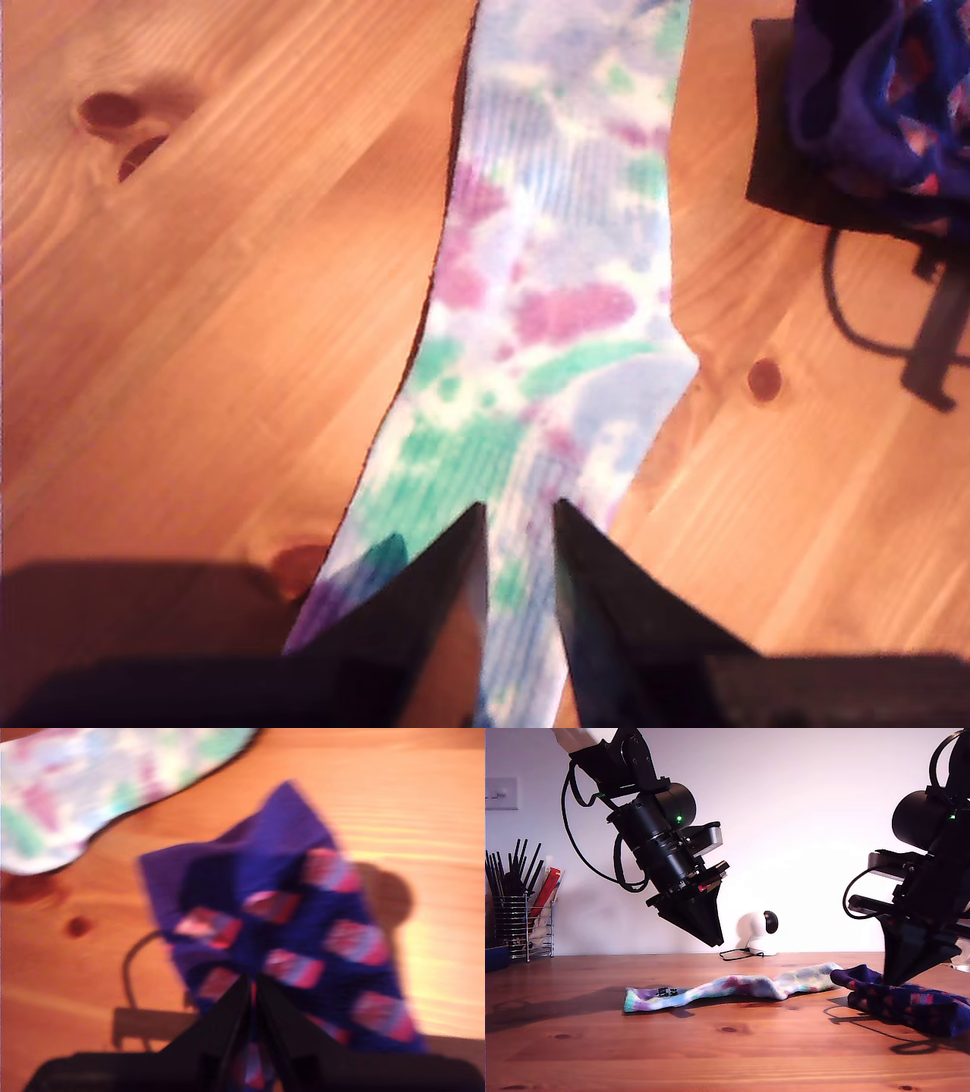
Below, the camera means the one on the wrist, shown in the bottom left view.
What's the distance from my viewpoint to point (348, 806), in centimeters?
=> Estimated at 15.3 centimeters.
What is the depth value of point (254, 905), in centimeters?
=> The camera is 13.8 centimeters from point (254, 905).
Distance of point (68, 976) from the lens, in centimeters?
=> Around 19.0 centimeters.
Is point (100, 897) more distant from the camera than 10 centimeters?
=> yes
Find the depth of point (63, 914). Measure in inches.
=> 7.6 inches.
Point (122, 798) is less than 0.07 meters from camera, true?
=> no
